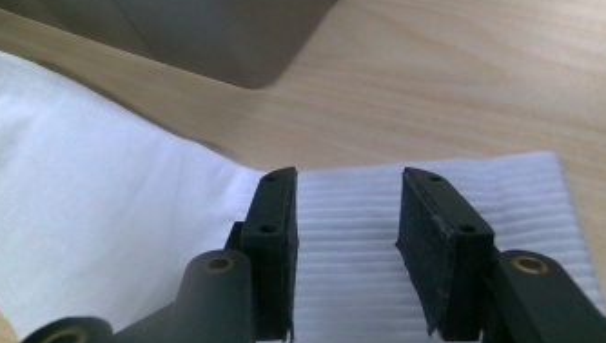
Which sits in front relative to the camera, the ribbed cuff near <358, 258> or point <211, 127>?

ribbed cuff near <358, 258>

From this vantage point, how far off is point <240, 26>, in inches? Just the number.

5.2

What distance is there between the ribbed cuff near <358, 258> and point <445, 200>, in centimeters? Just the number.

4.8

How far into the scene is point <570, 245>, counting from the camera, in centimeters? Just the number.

11.2

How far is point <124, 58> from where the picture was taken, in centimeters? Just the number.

18.7

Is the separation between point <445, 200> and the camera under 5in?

Yes

